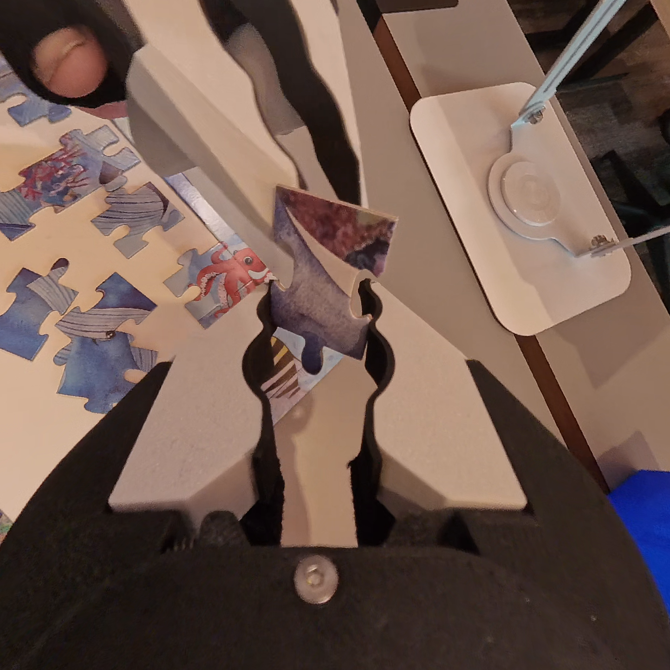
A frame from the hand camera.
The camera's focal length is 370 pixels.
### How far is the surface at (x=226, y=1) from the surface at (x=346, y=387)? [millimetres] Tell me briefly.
~211 millimeters

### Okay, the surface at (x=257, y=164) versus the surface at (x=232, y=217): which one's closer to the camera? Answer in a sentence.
The nearer one is the surface at (x=257, y=164).

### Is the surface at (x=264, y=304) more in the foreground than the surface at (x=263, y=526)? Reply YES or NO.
YES

